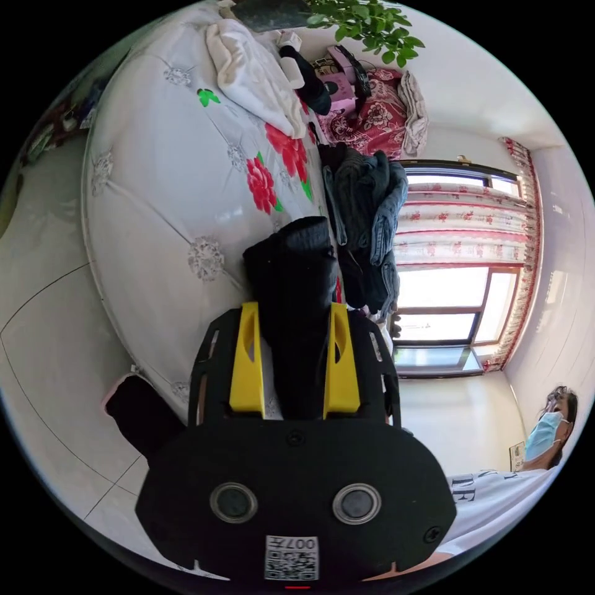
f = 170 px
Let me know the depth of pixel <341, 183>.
approx. 476 mm
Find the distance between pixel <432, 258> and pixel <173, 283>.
approx. 2095 mm
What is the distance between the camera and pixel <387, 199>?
approx. 440 mm
